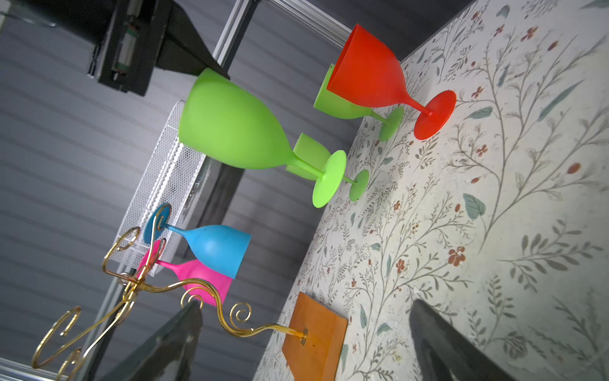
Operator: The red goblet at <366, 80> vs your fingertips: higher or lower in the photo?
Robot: Higher
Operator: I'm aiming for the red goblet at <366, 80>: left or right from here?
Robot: Right
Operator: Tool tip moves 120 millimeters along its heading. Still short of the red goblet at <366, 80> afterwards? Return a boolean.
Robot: True
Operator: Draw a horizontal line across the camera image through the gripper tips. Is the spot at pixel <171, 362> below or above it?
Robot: Below
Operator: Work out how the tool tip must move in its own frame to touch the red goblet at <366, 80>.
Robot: 82 millimeters right / 82 millimeters up / 248 millimeters forward
